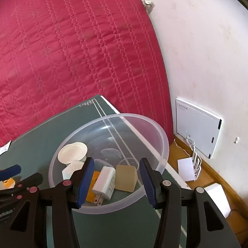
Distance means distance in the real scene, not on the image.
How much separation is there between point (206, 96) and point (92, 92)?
0.661 meters

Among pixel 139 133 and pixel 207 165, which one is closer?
pixel 139 133

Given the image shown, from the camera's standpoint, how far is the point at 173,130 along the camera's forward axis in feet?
3.384

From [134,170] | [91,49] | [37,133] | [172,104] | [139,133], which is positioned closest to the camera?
[134,170]

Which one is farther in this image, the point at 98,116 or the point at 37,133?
the point at 37,133

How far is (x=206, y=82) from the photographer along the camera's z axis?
508 millimetres

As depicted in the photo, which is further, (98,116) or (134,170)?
(98,116)

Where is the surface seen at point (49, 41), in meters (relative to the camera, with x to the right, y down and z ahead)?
(-0.389, -0.455, 0.425)

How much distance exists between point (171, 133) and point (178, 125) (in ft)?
0.452

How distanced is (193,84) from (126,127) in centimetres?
59.2

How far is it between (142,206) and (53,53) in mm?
714

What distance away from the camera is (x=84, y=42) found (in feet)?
1.660

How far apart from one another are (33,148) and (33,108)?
0.322 meters

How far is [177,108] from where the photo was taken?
0.847 meters

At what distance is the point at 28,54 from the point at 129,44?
1.948 ft

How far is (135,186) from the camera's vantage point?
159 millimetres

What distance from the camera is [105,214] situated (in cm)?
13.0

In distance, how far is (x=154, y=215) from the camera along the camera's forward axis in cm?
11.4

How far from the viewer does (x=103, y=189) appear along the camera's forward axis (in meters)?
0.135

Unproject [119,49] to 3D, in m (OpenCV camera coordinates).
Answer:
(-0.016, -0.433, 0.590)

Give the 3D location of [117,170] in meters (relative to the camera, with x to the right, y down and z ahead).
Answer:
(-0.009, 0.068, 0.163)

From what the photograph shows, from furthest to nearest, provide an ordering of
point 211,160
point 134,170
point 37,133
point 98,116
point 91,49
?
point 211,160, point 91,49, point 37,133, point 98,116, point 134,170

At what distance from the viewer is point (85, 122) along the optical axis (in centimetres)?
38.0
